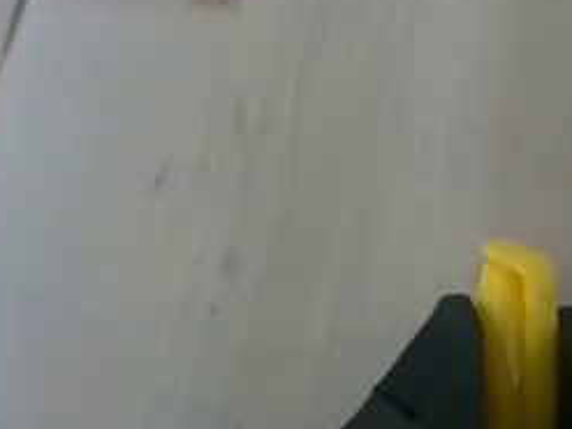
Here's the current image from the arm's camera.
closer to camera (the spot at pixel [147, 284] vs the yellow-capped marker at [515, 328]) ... yellow-capped marker at [515, 328]
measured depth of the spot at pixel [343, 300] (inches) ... 4.7
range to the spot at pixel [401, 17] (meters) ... 0.134
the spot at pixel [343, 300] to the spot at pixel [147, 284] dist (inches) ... 1.3
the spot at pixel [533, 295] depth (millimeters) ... 96
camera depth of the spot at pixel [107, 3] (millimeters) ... 153
